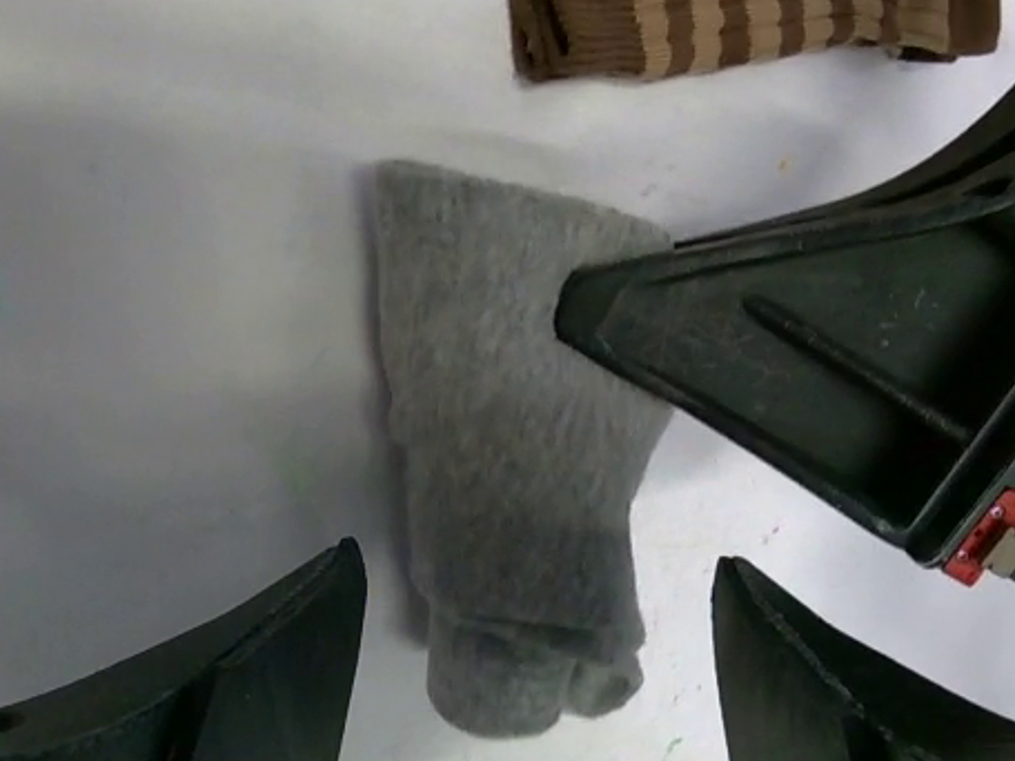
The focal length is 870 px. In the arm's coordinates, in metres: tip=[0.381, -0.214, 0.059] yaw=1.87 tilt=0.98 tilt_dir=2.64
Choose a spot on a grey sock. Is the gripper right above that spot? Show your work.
Grey sock: pixel (524, 441)
Going straight down, the gripper lands at: (420, 527)
Error right in the picture ≈ 0.017 m
Error up in the picture ≈ 0.017 m
Picture right, in the arm's axes = (cos(yaw), sin(yaw)) = (cos(1.87), sin(1.87)) = (-0.295, 0.956)
Picture up, in the arm's axes = (-sin(yaw), cos(yaw)) = (-0.956, -0.295)
Move = error right × picture right + error up × picture up = 0.017 × (-0.295, 0.956) + 0.017 × (-0.956, -0.295) = (-0.021, 0.011) m
New position = tip + move = (0.381, -0.214) + (-0.021, 0.011) = (0.360, -0.203) m
Distance to move = √((-0.021)² + 0.011²) = 0.024 m
Lined up (within 0.02 m)? 0.024 ≥ 0.02, so no
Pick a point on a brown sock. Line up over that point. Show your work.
Brown sock: pixel (648, 5)
Going straight down, the gripper lands at: (420, 527)
Error right in the picture ≈ 0.065 m
Error up in the picture ≈ 0.105 m
Picture right, in the arm's axes = (cos(yaw), sin(yaw)) = (cos(1.87), sin(1.87)) = (-0.295, 0.956)
Picture up, in the arm's axes = (-sin(yaw), cos(yaw)) = (-0.956, -0.295)
Move = error right × picture right + error up × picture up = 0.065 × (-0.295, 0.956) + 0.105 × (-0.956, -0.295) = (-0.120, 0.031) m
New position = tip + move = (0.381, -0.214) + (-0.120, 0.031) = (0.261, -0.183) m
Distance to move = √((-0.120)² + 0.031²) = 0.124 m
Lined up before moving (within 0.02 m)? 0.124 ≥ 0.02, so no
